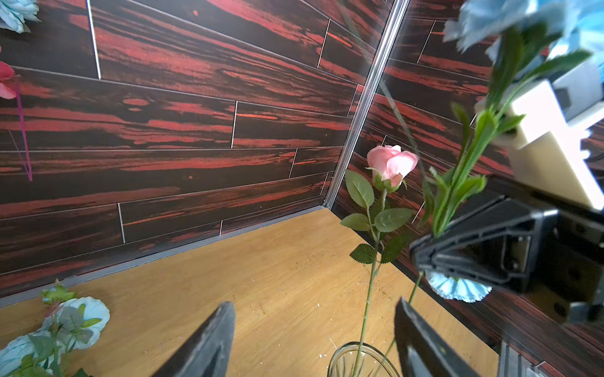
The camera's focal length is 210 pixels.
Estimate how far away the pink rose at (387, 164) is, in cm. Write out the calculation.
Physical span ≈ 5.7 cm
Opposite edges: (367, 153), (406, 175)
Span in the image = √((406 − 367)² + (175 − 153)²) = 45 px
Depth = focal length × physical span ÷ span in the image = 210 × 5.7 ÷ 45 = 26.6 cm
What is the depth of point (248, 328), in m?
0.45
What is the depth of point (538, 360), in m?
0.56
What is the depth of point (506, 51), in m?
0.11
